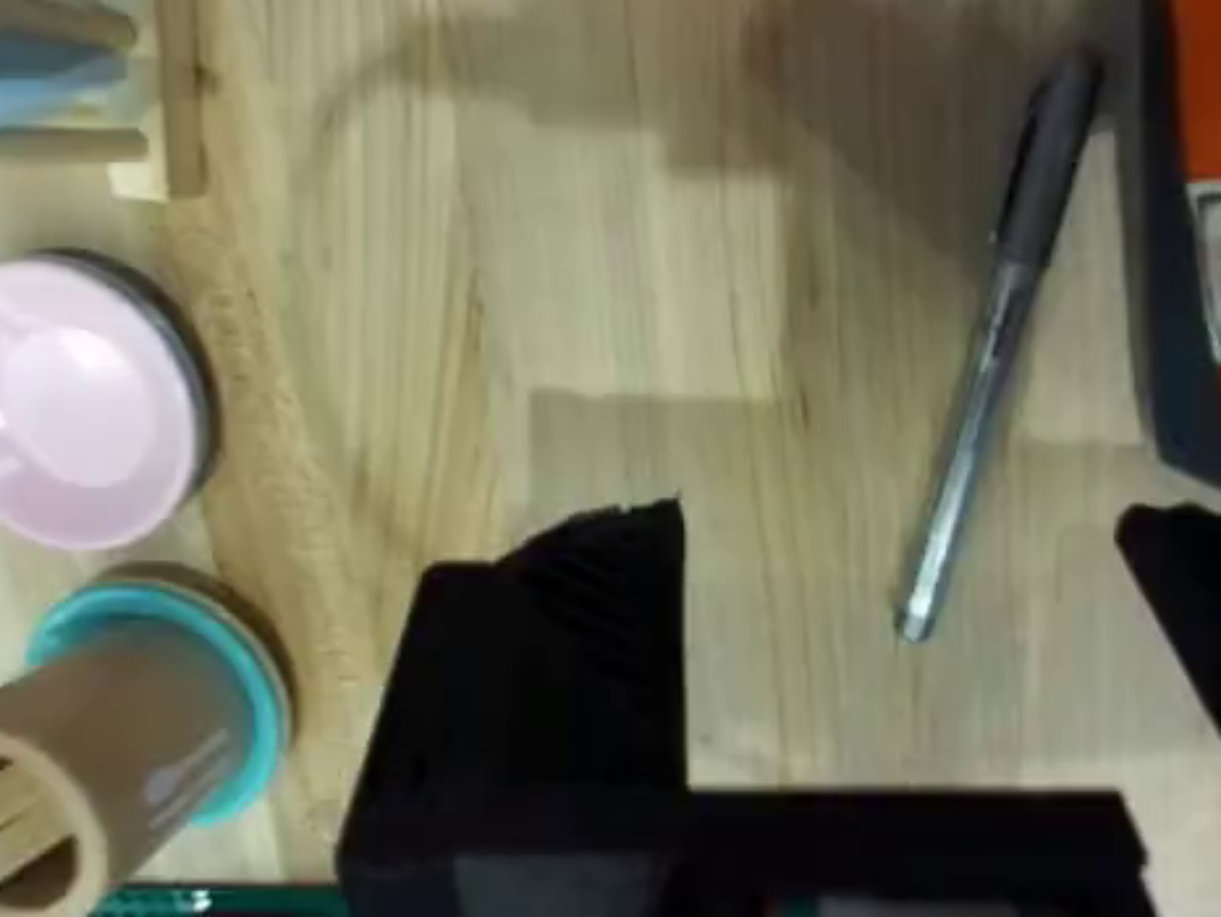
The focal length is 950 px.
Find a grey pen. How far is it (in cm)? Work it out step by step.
Pixel: (994, 355)
Endpoints: (901, 636), (1080, 47)
Span in pixels = √((1080 − 901)² + (636 − 47)²) = 616 px
True span ≈ 14.3 cm
Depth = focal length × true span ÷ span in pixels = 950 × 14.3 ÷ 616 = 22.1 cm
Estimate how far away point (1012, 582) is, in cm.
24.8
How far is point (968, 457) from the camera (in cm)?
23.2
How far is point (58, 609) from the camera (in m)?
0.269
